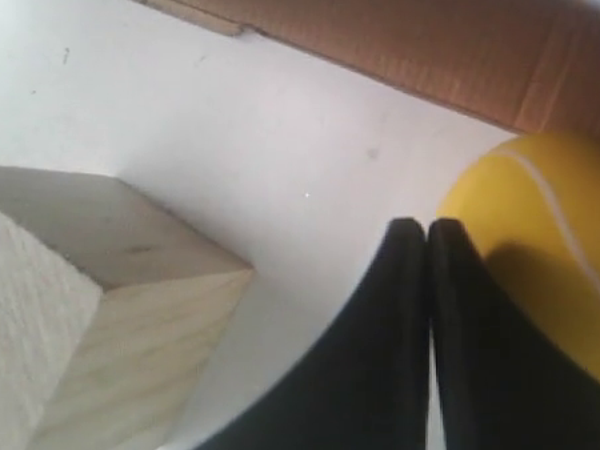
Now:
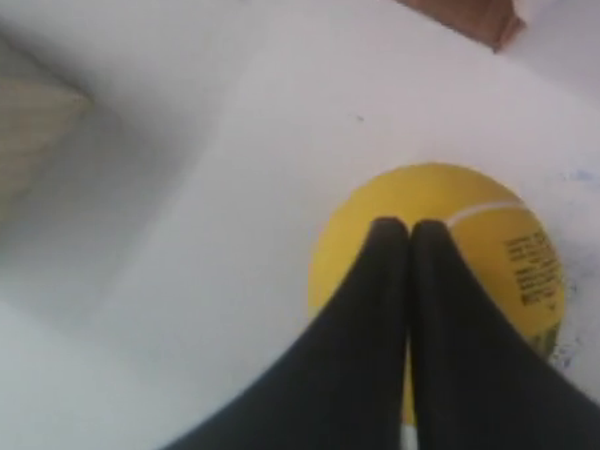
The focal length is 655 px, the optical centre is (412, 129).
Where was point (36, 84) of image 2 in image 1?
[202, 268]
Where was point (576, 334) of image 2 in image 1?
out of view
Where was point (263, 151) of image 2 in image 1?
hidden
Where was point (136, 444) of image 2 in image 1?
out of view
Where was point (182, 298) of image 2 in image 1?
out of view
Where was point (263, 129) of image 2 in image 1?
hidden
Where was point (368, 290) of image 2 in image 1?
on the gripper
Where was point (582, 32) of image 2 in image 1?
out of view
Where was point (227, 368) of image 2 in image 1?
out of view
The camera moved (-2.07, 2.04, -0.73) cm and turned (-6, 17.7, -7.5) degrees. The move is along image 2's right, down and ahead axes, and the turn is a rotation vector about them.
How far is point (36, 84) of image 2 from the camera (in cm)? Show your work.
Match in image 1: (202, 268)
Lens distortion: small
Without the rotation = (202, 268) rotated by (6, -17.7, 7.5) degrees = (-64, 167)
Disparity in x = -64 - 36 = -100 px
Pixels from centre = -64 - 412 = -476 px
Depth = (focal length * move right - pixels from centre * move ahead) / disparity = (655 * (-2.07) - (-476) * (-0.73)) / (-100) = (-1355.85 - 347.48) / (-100) = -1703.33 / (-100) = 17.0 cm
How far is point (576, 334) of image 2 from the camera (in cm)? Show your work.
Match in image 1: out of view, so can't triangulate
Depth ~ 17.6 cm
